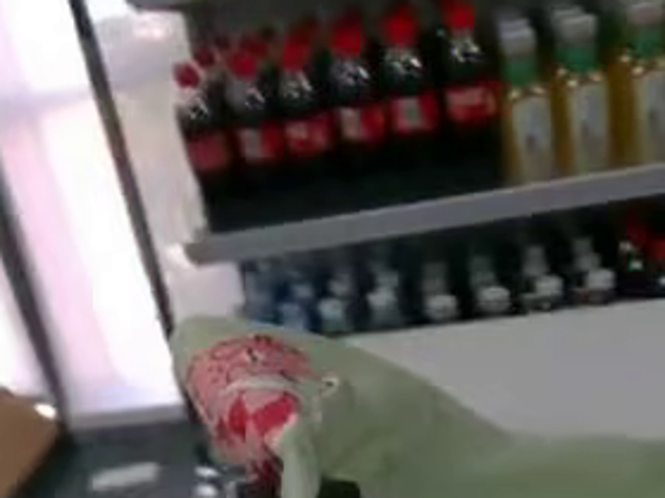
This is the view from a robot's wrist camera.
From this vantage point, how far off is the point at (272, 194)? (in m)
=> 1.122 m
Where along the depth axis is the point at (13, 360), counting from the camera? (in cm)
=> 203.4 cm
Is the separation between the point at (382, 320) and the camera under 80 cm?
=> no
